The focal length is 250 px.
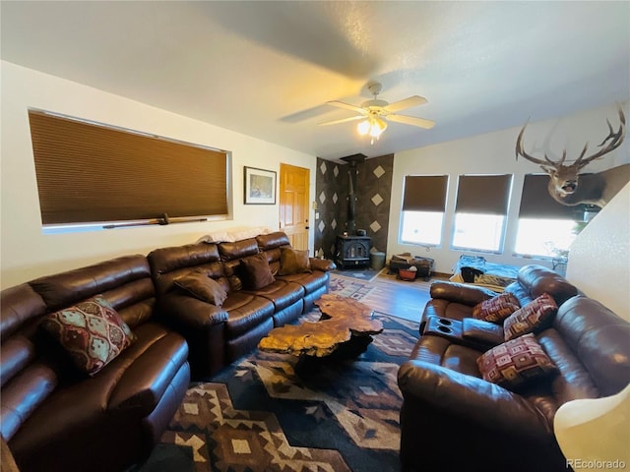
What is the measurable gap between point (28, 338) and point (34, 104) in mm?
1662

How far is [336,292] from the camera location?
4141 millimetres

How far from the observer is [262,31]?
1.70 meters

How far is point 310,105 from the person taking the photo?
2.88 metres

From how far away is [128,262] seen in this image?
214 centimetres

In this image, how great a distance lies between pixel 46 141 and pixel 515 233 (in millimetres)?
6319

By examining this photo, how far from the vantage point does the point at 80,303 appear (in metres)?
1.68

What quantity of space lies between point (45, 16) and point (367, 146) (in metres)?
4.23

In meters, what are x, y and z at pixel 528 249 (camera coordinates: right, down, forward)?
(3.82, 0.24, 4.52)

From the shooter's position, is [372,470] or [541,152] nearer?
[372,470]

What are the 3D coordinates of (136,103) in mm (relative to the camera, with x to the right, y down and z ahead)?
(-1710, -1267, 2416)

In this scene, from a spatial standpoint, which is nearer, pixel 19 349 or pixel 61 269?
pixel 19 349

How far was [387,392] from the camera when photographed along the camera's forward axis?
2.00 metres

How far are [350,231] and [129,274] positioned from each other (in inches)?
176

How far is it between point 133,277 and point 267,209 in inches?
92.2

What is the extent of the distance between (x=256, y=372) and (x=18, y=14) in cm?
275

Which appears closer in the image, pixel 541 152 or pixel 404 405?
pixel 404 405

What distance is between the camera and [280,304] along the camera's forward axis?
2.68 meters

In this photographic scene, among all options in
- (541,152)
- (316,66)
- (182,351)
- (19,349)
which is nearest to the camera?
(19,349)

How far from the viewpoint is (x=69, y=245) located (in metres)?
2.12

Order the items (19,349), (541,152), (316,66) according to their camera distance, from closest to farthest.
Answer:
(19,349)
(316,66)
(541,152)

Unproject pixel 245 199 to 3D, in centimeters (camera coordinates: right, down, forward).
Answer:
(-105, -56, 381)

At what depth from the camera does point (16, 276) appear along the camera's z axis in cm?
186
